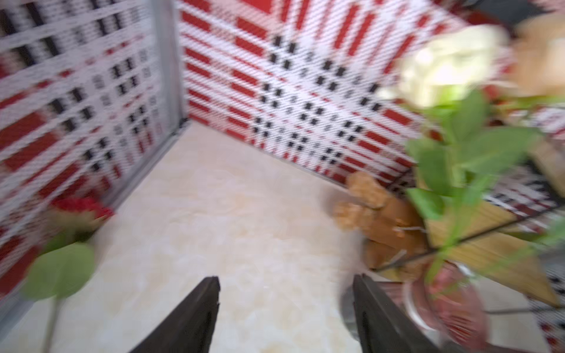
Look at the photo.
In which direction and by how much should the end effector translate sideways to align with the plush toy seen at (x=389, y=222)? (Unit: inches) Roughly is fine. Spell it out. right: ten inches
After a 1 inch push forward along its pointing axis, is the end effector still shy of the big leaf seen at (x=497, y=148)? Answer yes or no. yes
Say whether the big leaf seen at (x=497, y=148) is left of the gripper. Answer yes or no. no
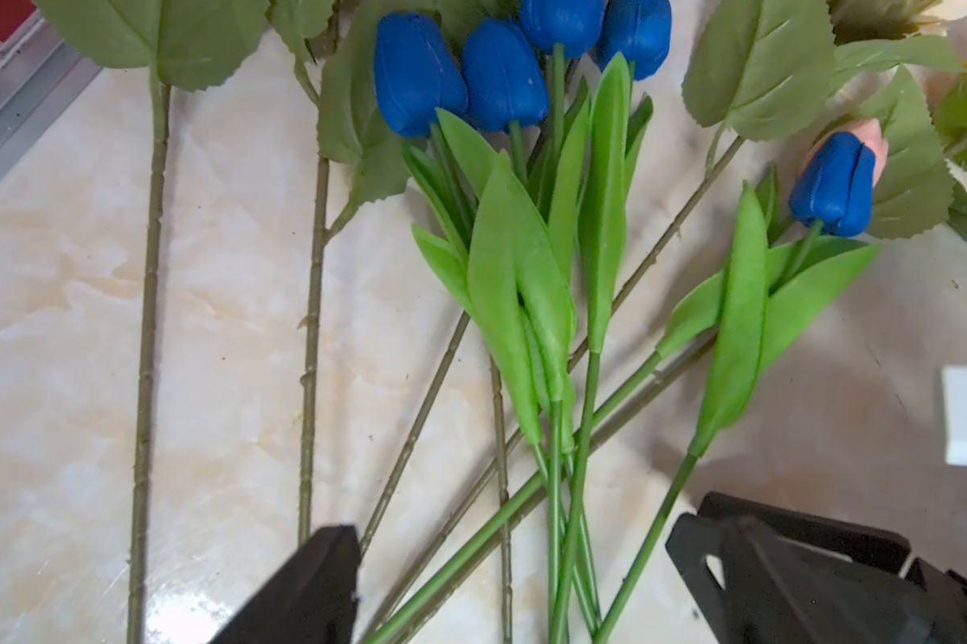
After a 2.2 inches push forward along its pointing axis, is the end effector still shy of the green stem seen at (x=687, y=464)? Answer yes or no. yes
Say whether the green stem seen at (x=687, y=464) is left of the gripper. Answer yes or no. no
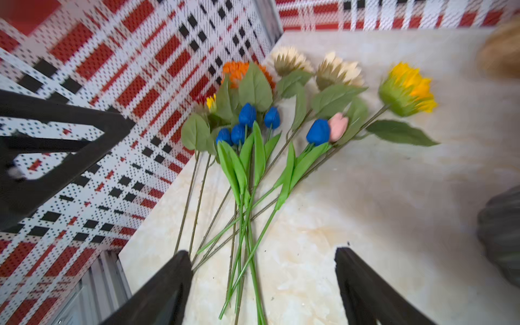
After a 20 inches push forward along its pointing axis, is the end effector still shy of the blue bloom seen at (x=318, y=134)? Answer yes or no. no
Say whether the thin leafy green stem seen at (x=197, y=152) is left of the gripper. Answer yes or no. yes
